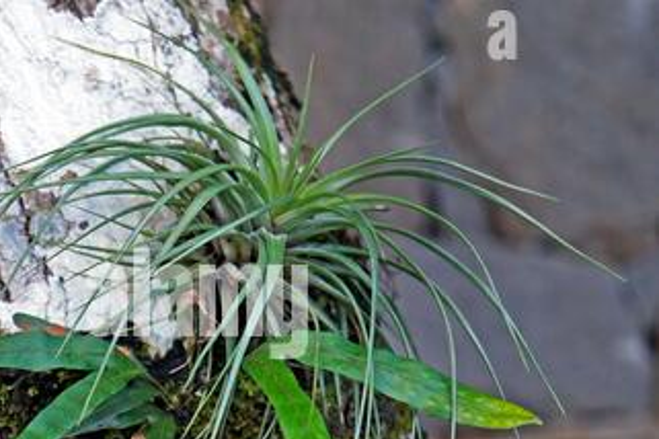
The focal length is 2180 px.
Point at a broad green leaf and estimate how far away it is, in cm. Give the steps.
Pixel: (413, 384)
Opposite edges: (300, 337), (538, 423)
Span in pixels = √((538 − 300)² + (423 − 337)²) = 253 px
True span ≈ 10.5 cm
Distance from the camera = focal length × true span / span in pixels = 2180 × 10.5 / 253 = 90.5 cm
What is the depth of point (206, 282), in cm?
91.4
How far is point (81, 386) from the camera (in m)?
0.878
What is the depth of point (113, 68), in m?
0.947
